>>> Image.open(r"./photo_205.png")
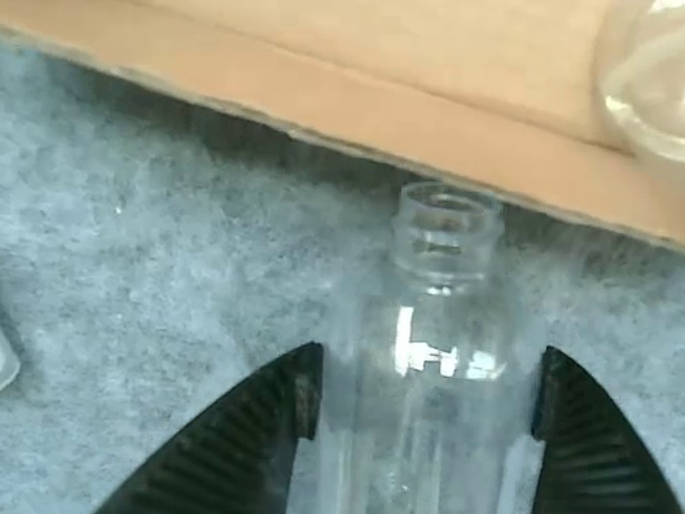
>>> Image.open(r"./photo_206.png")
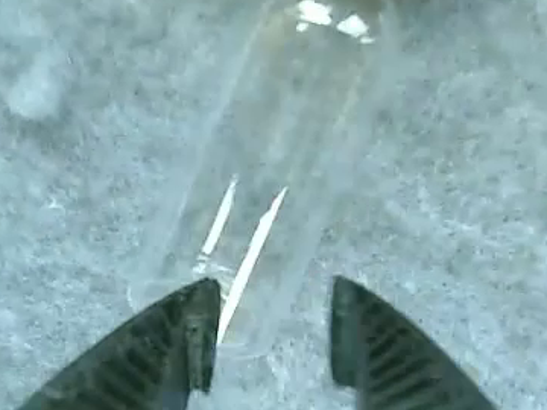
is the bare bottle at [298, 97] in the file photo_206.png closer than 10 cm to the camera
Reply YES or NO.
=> NO
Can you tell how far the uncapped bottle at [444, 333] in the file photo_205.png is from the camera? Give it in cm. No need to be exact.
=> 11 cm
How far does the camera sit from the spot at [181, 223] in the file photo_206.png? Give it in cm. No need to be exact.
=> 20 cm
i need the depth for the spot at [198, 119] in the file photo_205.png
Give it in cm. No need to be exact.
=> 11 cm
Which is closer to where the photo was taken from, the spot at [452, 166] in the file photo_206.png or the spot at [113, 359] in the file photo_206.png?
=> the spot at [113, 359] in the file photo_206.png
